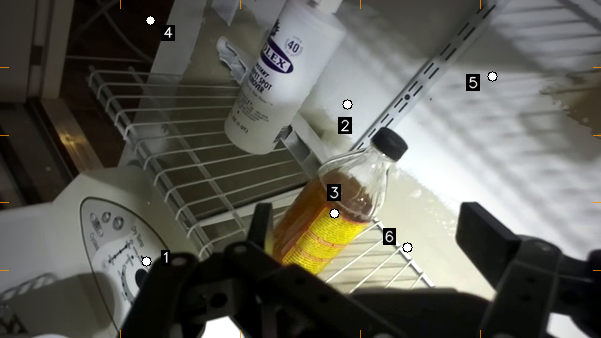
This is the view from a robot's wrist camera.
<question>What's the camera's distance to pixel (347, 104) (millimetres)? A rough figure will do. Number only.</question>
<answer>575</answer>
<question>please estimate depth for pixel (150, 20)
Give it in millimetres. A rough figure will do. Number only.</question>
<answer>2662</answer>
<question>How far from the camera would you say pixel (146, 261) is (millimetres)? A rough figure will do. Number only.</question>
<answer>508</answer>
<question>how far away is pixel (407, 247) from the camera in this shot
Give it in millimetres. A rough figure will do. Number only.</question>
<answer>561</answer>
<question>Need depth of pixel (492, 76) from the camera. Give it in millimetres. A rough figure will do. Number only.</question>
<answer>447</answer>
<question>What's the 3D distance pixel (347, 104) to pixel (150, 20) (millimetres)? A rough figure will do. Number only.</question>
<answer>2653</answer>
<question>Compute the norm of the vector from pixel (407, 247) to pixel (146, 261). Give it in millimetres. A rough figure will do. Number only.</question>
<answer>404</answer>
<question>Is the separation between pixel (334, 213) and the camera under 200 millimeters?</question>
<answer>No</answer>
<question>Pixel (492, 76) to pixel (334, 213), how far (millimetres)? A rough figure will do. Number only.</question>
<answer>306</answer>
